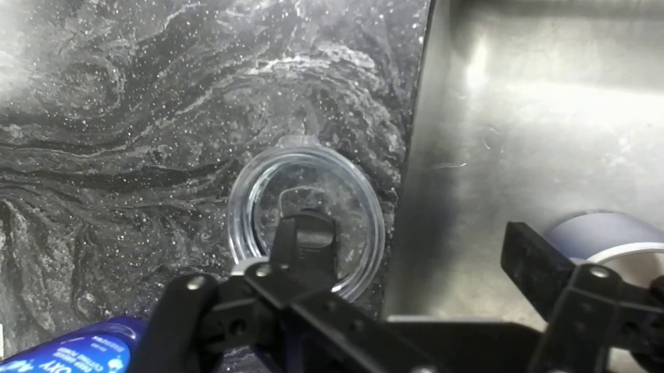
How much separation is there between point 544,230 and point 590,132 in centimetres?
8.0

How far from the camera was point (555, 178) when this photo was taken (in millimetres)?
291

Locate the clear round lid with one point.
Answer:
(358,207)

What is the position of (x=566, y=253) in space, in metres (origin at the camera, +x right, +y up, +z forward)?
(0.160, -0.045, 0.259)

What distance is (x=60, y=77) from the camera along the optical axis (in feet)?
0.91

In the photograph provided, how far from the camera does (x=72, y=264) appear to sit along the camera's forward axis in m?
0.30

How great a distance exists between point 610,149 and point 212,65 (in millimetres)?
281

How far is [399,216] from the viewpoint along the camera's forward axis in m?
0.21

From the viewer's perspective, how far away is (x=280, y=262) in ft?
0.41

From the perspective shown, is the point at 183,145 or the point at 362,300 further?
the point at 183,145

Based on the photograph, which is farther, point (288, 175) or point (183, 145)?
point (183, 145)

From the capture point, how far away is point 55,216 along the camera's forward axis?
304mm

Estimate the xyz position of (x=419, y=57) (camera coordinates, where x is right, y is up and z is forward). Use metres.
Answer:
(0.042, 0.062, 0.181)

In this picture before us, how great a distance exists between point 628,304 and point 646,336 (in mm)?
12

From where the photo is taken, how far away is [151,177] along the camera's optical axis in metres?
0.26

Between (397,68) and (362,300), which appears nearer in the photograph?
(397,68)

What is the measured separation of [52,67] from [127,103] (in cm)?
7.7

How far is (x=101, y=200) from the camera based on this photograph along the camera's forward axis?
282mm
